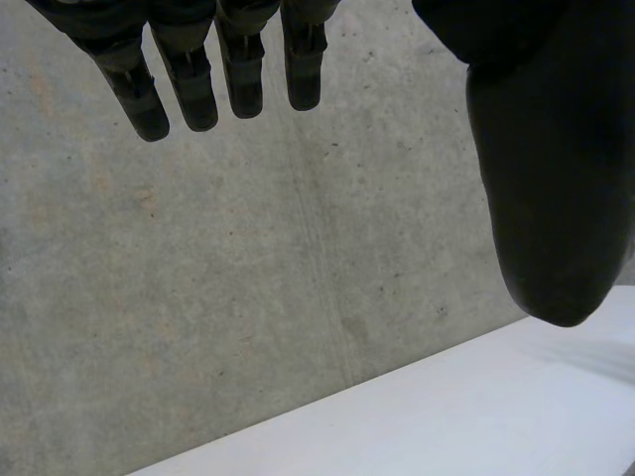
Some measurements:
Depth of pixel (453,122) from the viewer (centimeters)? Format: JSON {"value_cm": 75.7}
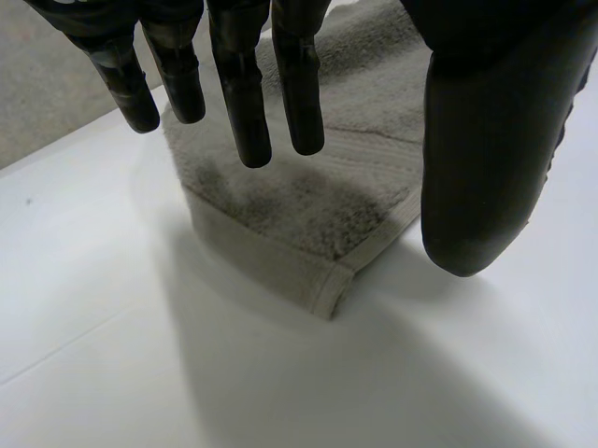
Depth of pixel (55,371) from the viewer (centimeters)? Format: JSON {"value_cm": 15.7}
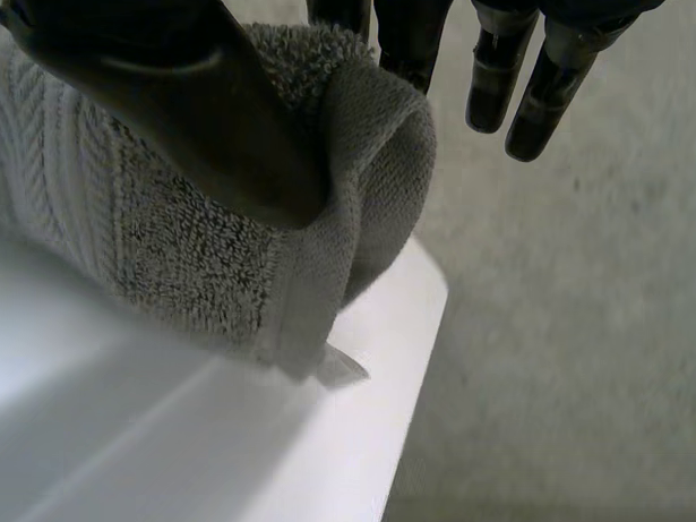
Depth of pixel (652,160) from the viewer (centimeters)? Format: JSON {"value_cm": 52.8}
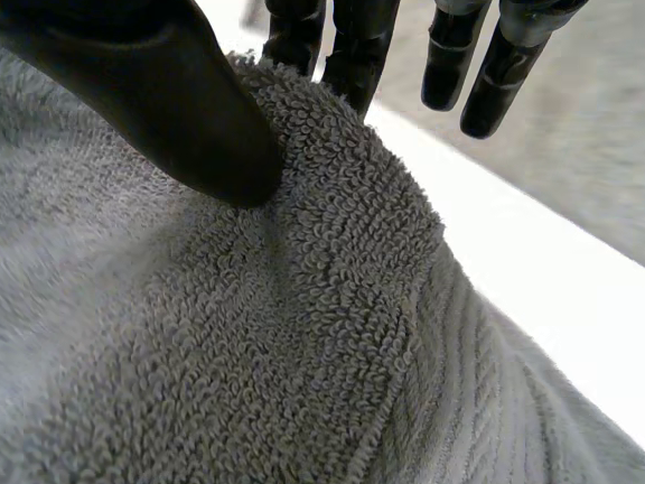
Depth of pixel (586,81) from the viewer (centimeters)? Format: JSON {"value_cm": 51.3}
